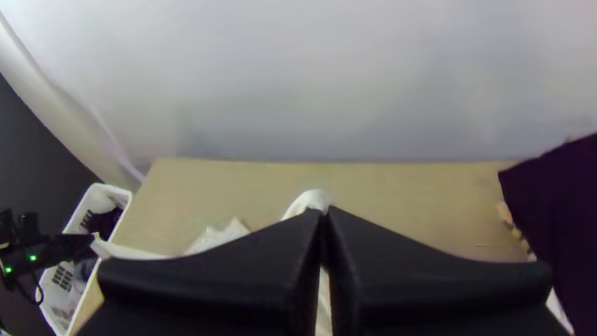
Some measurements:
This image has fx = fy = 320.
- How much distance separates the camera from the point at (479, 69)? Use centimetres.
- ~44.5 centimetres.
- How much distance separates the camera from the point at (308, 221)? Use centimetres.
- ~8.6 centimetres.
- For the point at (153, 97) and the point at (411, 229), which is farther from the camera?
- The point at (153, 97).
- How far do you reckon the point at (333, 54) is from the point at (153, 97)? Use centimetres.
- ~54.1 centimetres.
- From the camera, how far is the point at (567, 105)? Use centimetres.
- ~41.7 centimetres.
- So which is further, the point at (333, 54) or the point at (279, 205)?
- The point at (279, 205).
- Any idea how far the point at (567, 105) is from the point at (308, 221)? Use centimetres.
- ~58.8 centimetres.
